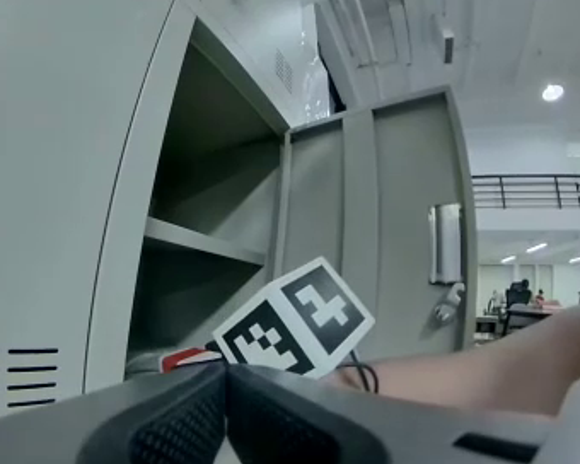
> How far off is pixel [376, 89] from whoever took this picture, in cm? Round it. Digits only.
520
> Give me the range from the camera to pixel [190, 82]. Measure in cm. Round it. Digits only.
31
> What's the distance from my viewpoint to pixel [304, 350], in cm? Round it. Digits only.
15
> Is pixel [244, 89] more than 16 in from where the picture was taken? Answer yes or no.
No
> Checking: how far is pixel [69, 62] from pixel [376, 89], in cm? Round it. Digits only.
620
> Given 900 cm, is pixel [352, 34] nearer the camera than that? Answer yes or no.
Yes
